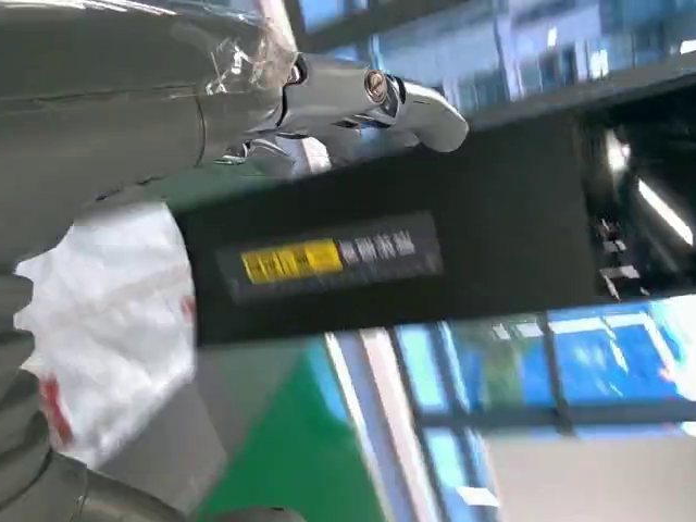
- The point at (177, 269) and the point at (616, 263): which one is nearer to the camera? Use a full sentence.
- Between the point at (616, 263) and the point at (177, 269), the nearer to the camera turns out to be the point at (616, 263).
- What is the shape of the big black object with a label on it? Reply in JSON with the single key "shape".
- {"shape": "long rectangle"}
- The point at (395, 159) — depth? Roughly is fine. Use a full sentence.
- The range from the camera to the point at (395, 159) is 34 cm.
- In the actual world, the spot located at (406, 240) is how far from the point at (471, 294)? Roughly is fine. Use a full sentence.
- The distance from the spot located at (406, 240) to the point at (471, 294) is 7 cm.
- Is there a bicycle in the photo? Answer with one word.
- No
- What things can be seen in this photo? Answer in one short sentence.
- A grey robot hand, a long black object with a label, a white bag-like item with red marks, a green and grey floor, and windows are in view.
- What distance is the spot located at (406, 240) from the camera at? Roughly is fine. Use a full sentence.
- The spot located at (406, 240) has a depth from the camera of 36 cm.
